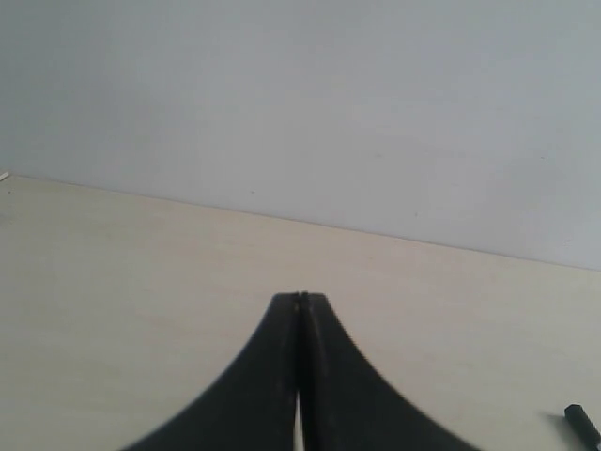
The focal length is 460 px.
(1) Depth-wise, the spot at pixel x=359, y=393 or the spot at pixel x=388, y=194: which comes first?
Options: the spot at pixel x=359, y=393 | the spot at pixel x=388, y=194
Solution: the spot at pixel x=359, y=393
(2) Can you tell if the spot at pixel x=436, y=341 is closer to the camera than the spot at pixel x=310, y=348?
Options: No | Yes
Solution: No
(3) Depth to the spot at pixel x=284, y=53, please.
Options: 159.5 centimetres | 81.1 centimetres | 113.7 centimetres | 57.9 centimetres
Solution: 57.9 centimetres
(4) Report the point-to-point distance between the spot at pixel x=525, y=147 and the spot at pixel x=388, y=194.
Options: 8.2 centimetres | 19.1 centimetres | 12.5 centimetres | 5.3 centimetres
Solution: 19.1 centimetres
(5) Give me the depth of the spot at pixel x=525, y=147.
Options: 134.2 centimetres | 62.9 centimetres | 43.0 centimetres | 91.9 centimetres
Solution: 62.9 centimetres
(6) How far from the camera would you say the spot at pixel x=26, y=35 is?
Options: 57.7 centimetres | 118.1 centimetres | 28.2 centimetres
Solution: 57.7 centimetres
